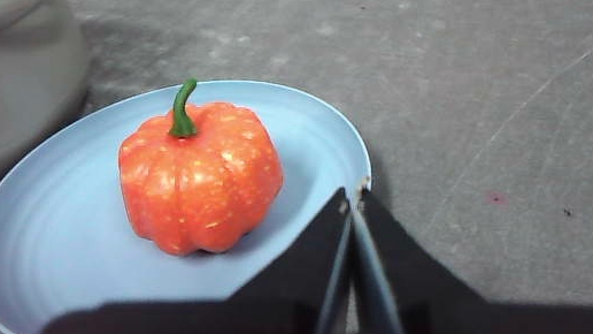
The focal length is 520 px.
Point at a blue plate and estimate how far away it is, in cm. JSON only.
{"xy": [309, 137], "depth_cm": 33.0}
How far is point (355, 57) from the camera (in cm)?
43.0
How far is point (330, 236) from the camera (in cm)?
9.9
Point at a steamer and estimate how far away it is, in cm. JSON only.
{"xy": [21, 46], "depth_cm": 28.2}
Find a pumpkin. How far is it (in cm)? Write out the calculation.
Pixel: (200, 176)
Edges: (120, 185), (282, 171)
Size in the image = √((282 - 120)² + (185 - 171)²) = 163 px
True size ≈ 7.7 cm
Distance = focal length · true size / size in the image = 520 · 7.7 / 163 = 24.6 cm
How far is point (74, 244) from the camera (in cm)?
27.3
